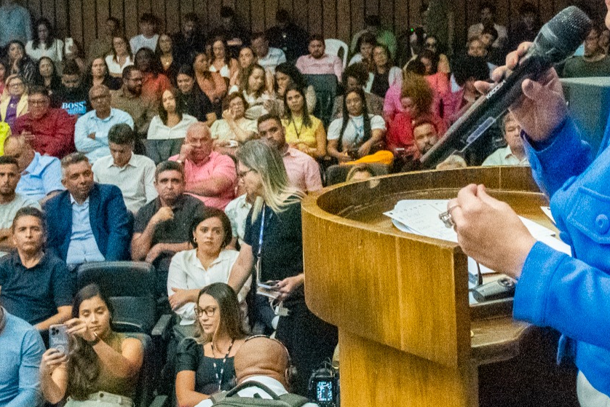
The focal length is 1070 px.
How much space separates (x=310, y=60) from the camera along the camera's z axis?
29.4ft

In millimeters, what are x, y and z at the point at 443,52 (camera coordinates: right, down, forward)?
(1162, -1269, 8910)

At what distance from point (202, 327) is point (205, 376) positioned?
178 mm

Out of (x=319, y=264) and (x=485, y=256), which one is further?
(x=319, y=264)

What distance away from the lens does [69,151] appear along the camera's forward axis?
6989 mm

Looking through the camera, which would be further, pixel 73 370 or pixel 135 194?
pixel 135 194

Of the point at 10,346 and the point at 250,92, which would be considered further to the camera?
the point at 250,92

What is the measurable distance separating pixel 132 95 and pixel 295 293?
375cm

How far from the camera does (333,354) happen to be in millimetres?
3996

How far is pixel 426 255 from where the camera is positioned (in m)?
1.14

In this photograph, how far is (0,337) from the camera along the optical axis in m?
4.04

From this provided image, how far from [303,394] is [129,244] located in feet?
5.22

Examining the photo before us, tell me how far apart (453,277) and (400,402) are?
250 mm

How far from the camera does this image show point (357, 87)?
6.97 metres

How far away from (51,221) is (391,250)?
4411mm

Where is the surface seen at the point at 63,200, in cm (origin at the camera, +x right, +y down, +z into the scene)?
(-122, -1, 537)

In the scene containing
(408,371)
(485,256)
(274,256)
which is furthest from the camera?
(274,256)

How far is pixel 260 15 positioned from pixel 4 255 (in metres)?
6.34

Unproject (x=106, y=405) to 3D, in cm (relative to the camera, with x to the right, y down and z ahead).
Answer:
(-71, 72, 385)

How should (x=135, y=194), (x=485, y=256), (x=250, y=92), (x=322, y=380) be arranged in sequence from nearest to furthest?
(x=485, y=256) < (x=322, y=380) < (x=135, y=194) < (x=250, y=92)

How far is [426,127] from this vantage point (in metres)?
6.24

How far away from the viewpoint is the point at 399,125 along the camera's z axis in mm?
6891

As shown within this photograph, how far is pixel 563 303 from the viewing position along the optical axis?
938 mm
